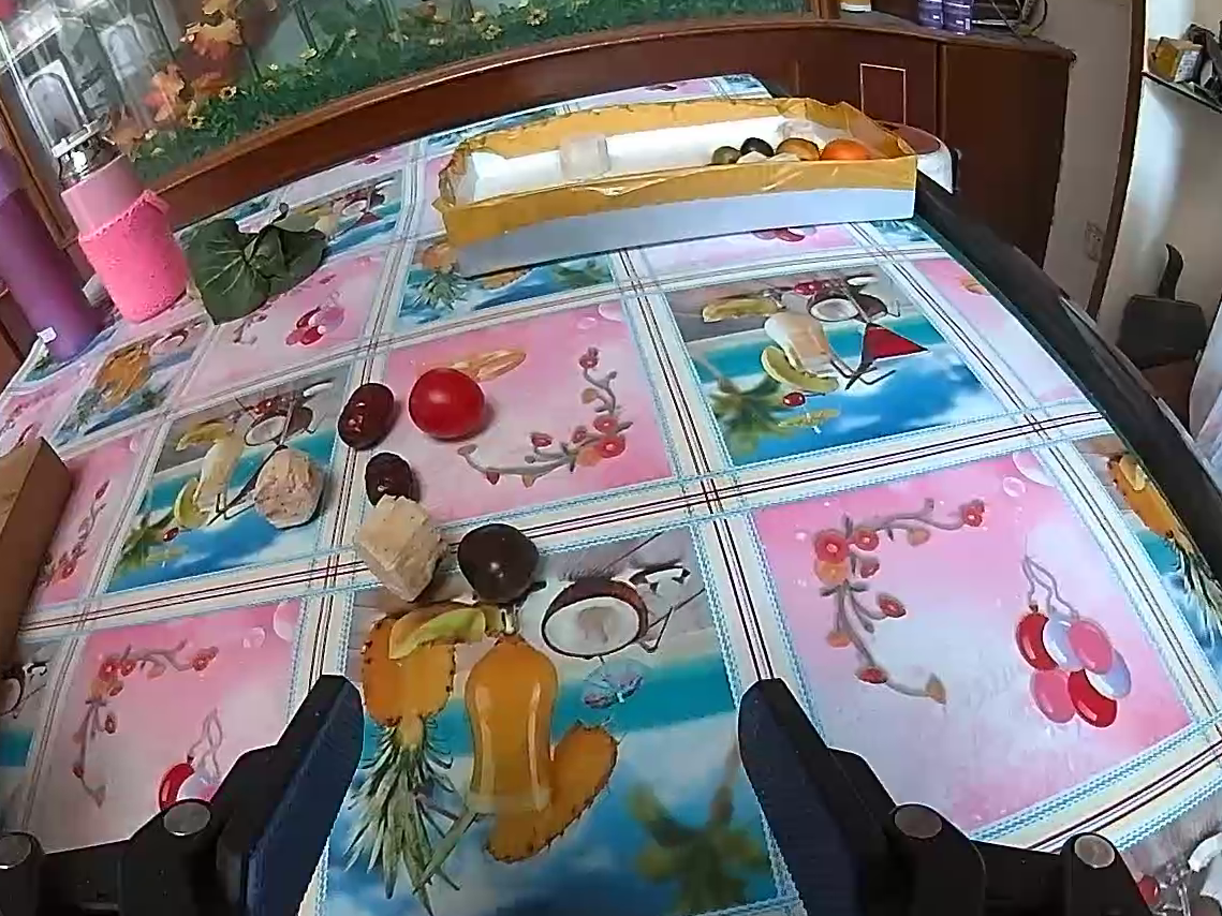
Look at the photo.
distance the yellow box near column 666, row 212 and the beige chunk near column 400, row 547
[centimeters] Approx. 24.7cm
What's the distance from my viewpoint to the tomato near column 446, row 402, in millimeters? Approx. 264mm
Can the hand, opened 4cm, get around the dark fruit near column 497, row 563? Yes
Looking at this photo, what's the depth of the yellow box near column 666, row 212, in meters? Approx. 0.337m
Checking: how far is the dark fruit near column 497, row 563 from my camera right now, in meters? Approx. 0.213m
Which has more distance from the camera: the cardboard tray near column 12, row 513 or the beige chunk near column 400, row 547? The cardboard tray
